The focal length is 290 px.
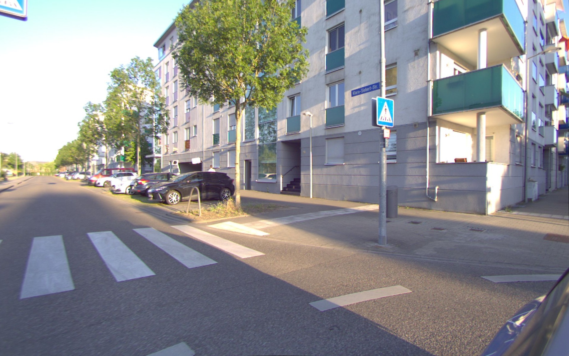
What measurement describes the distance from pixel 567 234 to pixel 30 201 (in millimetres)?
20281

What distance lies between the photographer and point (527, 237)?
22.5 ft

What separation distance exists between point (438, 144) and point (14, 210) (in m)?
16.2

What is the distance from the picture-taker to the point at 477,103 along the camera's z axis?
9.86 m

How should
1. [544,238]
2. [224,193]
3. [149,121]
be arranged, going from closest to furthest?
[544,238]
[224,193]
[149,121]

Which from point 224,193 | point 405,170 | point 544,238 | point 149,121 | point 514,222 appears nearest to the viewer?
point 544,238

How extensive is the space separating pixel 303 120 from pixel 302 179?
330 centimetres

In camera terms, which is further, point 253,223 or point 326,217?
point 326,217

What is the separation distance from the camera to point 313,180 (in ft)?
54.1

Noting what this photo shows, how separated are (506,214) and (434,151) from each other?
3.08 m

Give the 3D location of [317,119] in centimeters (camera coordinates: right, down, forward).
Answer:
(205, -294, 1621)

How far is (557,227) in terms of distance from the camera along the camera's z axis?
793 cm

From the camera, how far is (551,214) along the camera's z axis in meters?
10.0

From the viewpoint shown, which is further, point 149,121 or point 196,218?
point 149,121

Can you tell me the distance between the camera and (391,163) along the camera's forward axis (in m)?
12.8

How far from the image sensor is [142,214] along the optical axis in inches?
414

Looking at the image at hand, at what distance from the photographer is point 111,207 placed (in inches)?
499

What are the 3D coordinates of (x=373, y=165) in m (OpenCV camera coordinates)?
(4.23, -0.41, 13.42)

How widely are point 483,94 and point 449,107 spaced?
42.1 inches

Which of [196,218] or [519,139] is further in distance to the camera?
[519,139]

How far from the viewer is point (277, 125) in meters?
18.9

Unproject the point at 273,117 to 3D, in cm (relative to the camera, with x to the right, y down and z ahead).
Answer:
(-51, -373, 1991)

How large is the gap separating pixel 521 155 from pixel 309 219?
12619 millimetres
